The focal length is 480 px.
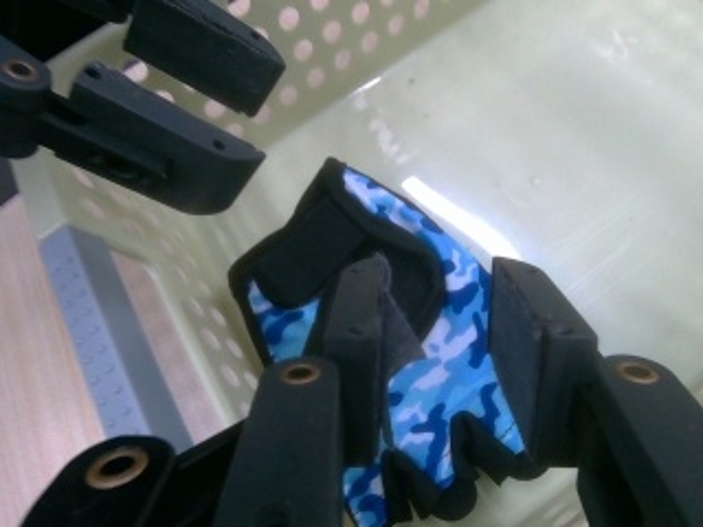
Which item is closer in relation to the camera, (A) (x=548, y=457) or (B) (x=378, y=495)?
(A) (x=548, y=457)

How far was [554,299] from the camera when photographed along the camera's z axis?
3.09 inches

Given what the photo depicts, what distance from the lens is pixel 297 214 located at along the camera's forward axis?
18.4cm

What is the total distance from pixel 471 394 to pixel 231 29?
0.13m

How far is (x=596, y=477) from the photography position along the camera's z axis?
0.06 meters

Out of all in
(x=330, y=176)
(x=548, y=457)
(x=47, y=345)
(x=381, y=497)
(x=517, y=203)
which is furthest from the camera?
(x=47, y=345)

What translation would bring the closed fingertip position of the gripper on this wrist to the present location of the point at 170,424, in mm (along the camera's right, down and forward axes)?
(-62, 32, 7)

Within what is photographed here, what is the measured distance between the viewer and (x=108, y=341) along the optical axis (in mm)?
124

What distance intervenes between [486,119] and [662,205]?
82 mm

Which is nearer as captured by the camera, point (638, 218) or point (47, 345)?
point (638, 218)

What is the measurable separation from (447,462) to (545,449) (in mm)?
82

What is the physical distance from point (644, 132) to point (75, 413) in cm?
27.1

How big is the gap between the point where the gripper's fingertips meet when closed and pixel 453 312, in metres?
0.05

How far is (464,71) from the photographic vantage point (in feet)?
0.74

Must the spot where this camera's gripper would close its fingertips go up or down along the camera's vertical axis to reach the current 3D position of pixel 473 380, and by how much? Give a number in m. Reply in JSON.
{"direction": "down", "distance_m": 0.033}

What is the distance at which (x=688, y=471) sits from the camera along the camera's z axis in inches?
1.89

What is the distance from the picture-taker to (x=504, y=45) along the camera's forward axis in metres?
0.23

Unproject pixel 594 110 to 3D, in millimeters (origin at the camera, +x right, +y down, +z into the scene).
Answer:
(107, -67, 201)

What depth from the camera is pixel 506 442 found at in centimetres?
14.8

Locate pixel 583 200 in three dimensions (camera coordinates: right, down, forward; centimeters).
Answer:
(9.5, -2.6, 18.8)

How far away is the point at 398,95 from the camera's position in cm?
23.1

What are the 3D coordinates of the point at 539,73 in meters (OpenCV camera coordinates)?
(0.087, -0.088, 0.214)

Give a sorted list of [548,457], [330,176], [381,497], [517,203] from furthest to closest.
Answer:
1. [517,203]
2. [330,176]
3. [381,497]
4. [548,457]

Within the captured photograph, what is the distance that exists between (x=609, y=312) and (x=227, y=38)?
158 millimetres

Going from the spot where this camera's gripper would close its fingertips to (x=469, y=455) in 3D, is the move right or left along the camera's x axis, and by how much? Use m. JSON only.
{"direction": "right", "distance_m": 0.019}

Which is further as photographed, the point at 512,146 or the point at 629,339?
the point at 512,146

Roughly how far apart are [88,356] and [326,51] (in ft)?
0.52
